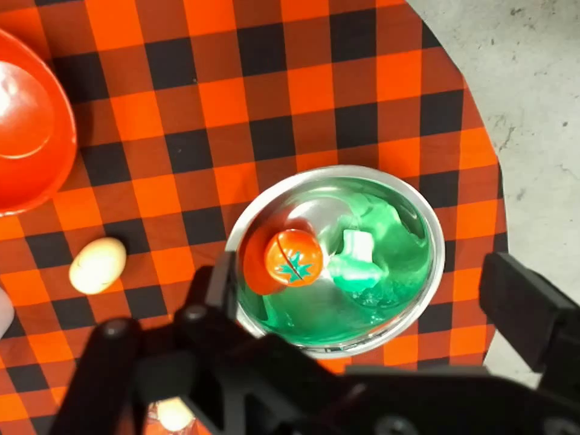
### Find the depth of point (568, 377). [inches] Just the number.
4

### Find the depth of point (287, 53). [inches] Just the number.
16

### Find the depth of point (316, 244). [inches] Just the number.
18

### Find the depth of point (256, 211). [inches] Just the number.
15

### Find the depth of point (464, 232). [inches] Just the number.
19

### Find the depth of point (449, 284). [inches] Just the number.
20

